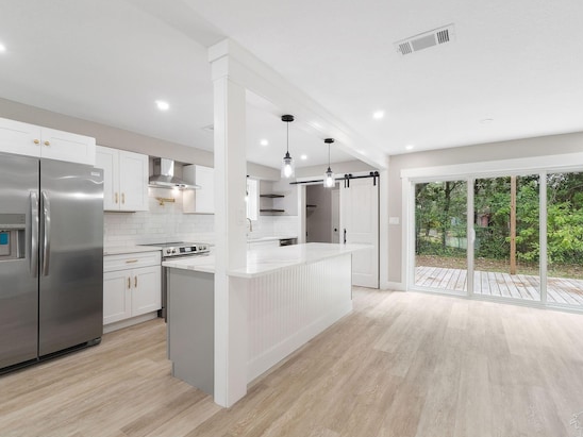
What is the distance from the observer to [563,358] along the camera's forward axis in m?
2.79

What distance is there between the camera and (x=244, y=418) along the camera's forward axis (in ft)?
6.30

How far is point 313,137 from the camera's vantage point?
14.4 feet

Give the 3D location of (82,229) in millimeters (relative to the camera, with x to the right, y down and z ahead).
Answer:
(-2099, 107, 2933)

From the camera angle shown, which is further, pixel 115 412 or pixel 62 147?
pixel 62 147

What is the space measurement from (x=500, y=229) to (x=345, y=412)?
14.0ft

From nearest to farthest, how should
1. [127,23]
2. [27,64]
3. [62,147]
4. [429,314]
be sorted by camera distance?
[127,23] → [27,64] → [62,147] → [429,314]

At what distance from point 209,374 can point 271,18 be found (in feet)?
8.27

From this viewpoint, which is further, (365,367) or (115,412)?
(365,367)

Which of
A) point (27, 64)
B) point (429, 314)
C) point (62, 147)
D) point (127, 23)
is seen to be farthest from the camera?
point (429, 314)

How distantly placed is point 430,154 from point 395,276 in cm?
230

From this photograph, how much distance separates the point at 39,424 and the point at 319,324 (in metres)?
2.47

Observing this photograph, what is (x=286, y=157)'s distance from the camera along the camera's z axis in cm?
297

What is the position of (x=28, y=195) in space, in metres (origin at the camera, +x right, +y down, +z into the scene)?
(-2.33, -0.21, 2.59)

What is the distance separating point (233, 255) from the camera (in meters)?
2.09

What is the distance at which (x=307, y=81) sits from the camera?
8.79 feet

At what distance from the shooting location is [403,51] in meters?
2.21

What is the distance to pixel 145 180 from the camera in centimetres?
409

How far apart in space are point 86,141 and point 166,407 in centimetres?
269

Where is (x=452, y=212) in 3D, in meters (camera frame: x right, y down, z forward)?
(2.82, -0.11, 5.17)

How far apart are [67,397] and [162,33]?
271cm

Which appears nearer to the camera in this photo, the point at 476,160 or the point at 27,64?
the point at 27,64

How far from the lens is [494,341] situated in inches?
125
